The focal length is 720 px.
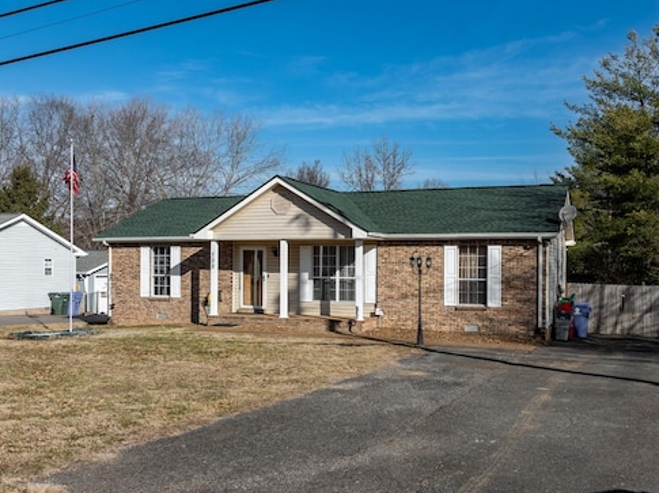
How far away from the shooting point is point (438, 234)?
67.2ft

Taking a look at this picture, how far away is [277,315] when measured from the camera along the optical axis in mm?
22058

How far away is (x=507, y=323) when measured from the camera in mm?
19843

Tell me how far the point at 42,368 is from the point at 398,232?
1113 centimetres

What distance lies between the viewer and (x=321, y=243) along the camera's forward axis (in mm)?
22279

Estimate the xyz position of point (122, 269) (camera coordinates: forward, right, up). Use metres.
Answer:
(24.51, -7.08, -0.79)

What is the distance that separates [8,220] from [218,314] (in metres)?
12.9

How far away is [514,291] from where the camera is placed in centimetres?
1981

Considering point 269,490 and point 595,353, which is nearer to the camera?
point 269,490

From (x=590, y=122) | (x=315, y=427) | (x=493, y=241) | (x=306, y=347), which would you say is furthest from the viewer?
(x=590, y=122)

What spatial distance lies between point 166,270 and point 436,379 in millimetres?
13888

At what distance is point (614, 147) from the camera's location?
27416 millimetres

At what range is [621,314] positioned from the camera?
2252 centimetres

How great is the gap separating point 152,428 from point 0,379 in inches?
189

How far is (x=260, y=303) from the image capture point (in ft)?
76.4

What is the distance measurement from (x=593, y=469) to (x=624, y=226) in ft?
70.4

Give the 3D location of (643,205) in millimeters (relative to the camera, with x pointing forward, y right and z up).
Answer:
(26658, 11359, 1460)

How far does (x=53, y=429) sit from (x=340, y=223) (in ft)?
43.8

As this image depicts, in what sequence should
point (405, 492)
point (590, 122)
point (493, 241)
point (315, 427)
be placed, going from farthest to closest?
point (590, 122) → point (493, 241) → point (315, 427) → point (405, 492)

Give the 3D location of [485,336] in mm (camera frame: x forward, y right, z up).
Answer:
(19823, 4271, -2460)

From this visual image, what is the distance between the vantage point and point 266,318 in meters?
21.7

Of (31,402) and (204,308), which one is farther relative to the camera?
(204,308)

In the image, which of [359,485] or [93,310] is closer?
[359,485]
